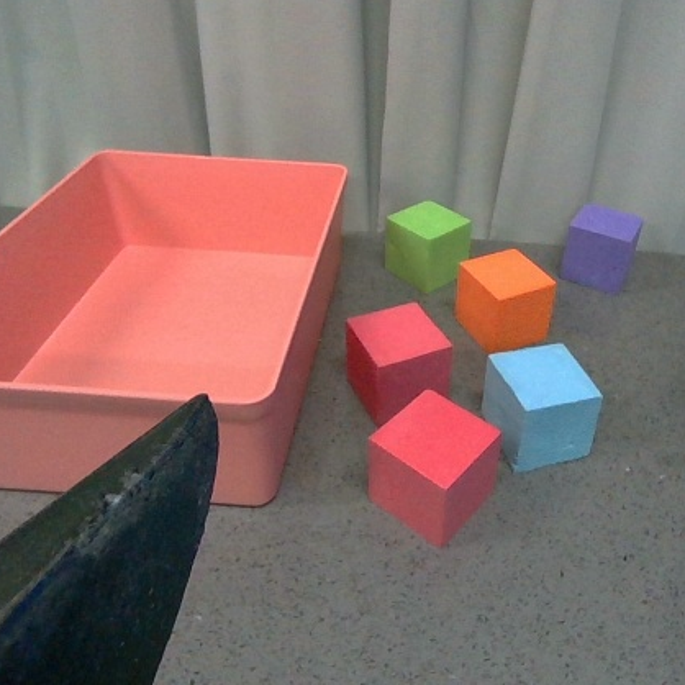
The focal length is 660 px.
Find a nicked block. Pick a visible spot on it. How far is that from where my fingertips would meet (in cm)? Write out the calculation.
Where the fingertips would meet: at (491, 420), depth: about 10.2 cm
Nicked block: at (435, 454), depth: about 38.3 cm
Forward = object depth - fingertip depth = 38.3 - 10.2 = 28.1 cm
Right of the fingertips: about -0.5 cm
Down from the fingertips: about 7.1 cm
Distance = sqrt(forward^2 + right^2 + down^2) = sqrt(28.1^2 + (-0.5)^2 + 7.1^2) = 29.0 cm
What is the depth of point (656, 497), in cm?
43.8
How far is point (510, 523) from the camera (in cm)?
41.4
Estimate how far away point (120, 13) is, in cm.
60.9
